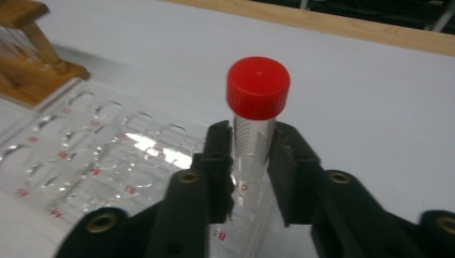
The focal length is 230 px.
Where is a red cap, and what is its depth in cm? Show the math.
Position in the image: (258, 75)
Endpoints: (258, 57), (258, 119)
Apparent size = 119 - 57 = 62 px
Actual size ~ 1.8 cm
Distance from the camera = focal length * actual size / apparent size = 230 * 1.8 / 62 = 6.7 cm
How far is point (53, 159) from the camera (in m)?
0.126
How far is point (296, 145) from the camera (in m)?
0.080
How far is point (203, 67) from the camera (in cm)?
28.3
